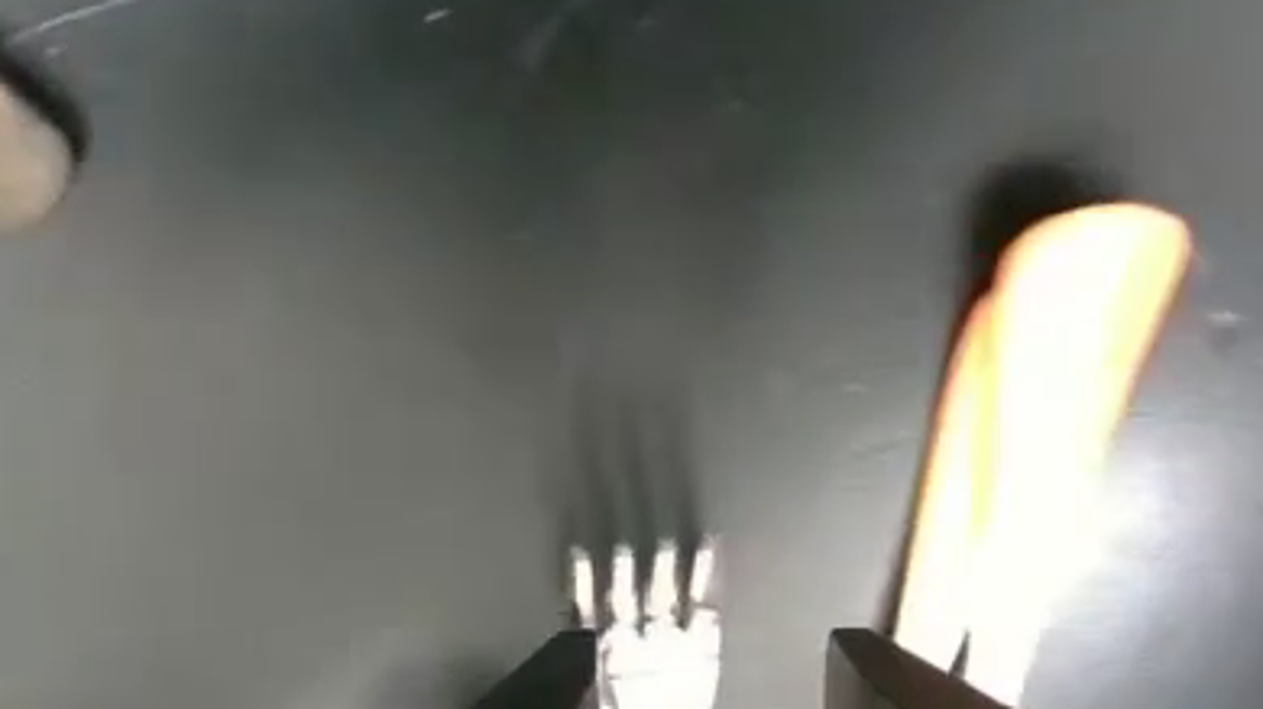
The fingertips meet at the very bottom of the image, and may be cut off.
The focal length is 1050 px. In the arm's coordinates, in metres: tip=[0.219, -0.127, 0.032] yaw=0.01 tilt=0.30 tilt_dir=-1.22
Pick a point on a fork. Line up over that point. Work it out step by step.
Fork: at (652, 623)
Spot straight below the gripper: (661, 453)
Error right in the picture: about -0.001 m
Error up in the picture: about -0.030 m
Picture right, in the arm's axes = (cos(yaw), sin(yaw)) = (cos(0.01), sin(0.01)) = (1.000, 0.010)
Picture up, in the arm's axes = (-sin(yaw), cos(yaw)) = (-0.010, 1.000)
Move = error right * picture right + error up * picture up = -0.001 * (1.000, 0.010) + (-0.030) * (-0.010, 1.000) = (-0.001, -0.030) m
New position = tip + move = (0.219, -0.127) + (-0.001, -0.030) = (0.218, -0.157) m
Length of the move = sqrt((-0.001)^2 + (-0.030)^2) = 0.030 m
Lined up before the move (within 0.02 m)? 0.030 >= 0.02, so no
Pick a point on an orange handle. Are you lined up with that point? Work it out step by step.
Orange handle: at (1047, 390)
Spot straight below the gripper: (661, 453)
Error right in the picture: about 0.047 m
Error up in the picture: about 0.014 m
Picture right, in the arm's axes = (cos(yaw), sin(yaw)) = (cos(0.01), sin(0.01)) = (1.000, 0.010)
Picture up, in the arm's axes = (-sin(yaw), cos(yaw)) = (-0.010, 1.000)
Move = error right * picture right + error up * picture up = 0.047 * (1.000, 0.010) + 0.014 * (-0.010, 1.000) = (0.047, 0.014) m
New position = tip + move = (0.219, -0.127) + (0.047, 0.014) = (0.266, -0.113) m
Length of the move = sqrt(0.047^2 + 0.014^2) = 0.049 m
Lined up (within 0.02 m)? 0.049 >= 0.02, so no
